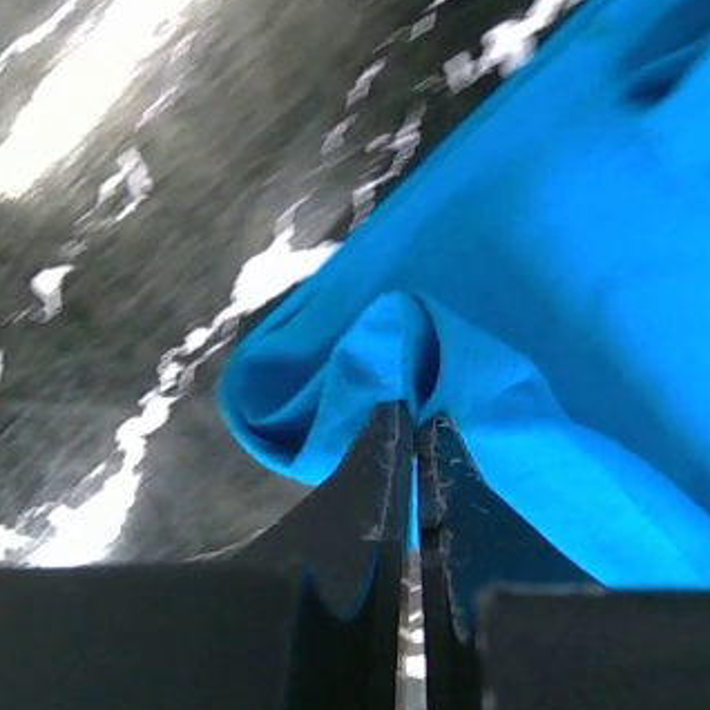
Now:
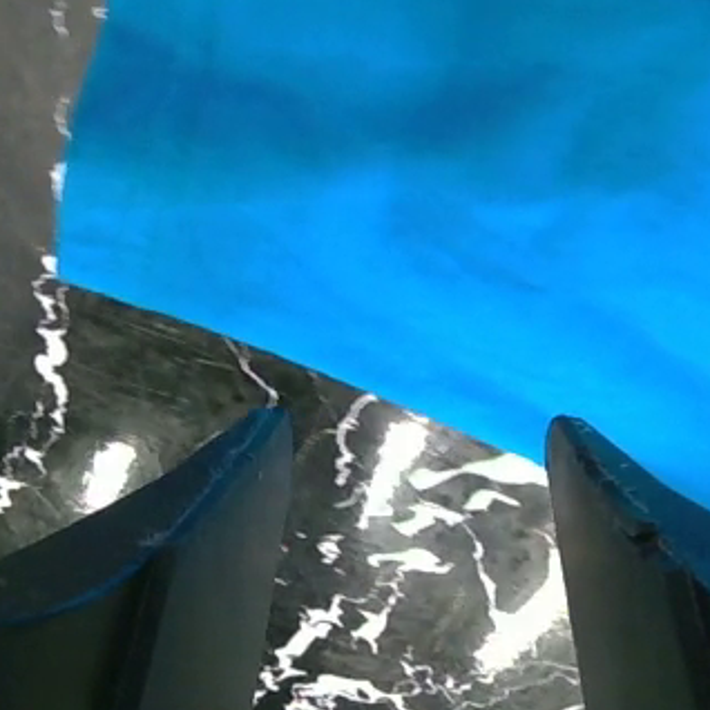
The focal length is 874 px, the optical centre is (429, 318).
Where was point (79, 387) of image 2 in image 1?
[157, 457]
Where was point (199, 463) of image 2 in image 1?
on the gripper
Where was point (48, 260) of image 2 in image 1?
[196, 333]
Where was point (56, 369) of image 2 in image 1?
[142, 436]
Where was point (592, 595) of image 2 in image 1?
on the gripper
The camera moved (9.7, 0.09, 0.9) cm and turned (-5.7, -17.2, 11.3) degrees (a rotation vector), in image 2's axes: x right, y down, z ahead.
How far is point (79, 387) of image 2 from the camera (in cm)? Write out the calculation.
Match in image 1: (157, 457)
Lens distortion: small
Corrected for the turn = (157, 457) rotated by (5.7, 17.2, -11.3) degrees = (450, 388)
Shift in x = 450 - 79 = 371 px
Pixels from centre = 450 - 429 = 21 px
Depth = (focal length * move right - pixels from centre * move ahead) / shift = (874 * 9.7 - 21 * 0.9) / 371 = (8477.8 - 18.9) / 371 = 8458.9 / 371 = 22.8 cm
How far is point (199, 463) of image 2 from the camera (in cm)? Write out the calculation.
Match in image 1: it moves with the camera, so can't triangulate
Depth ≈ 11.3 cm
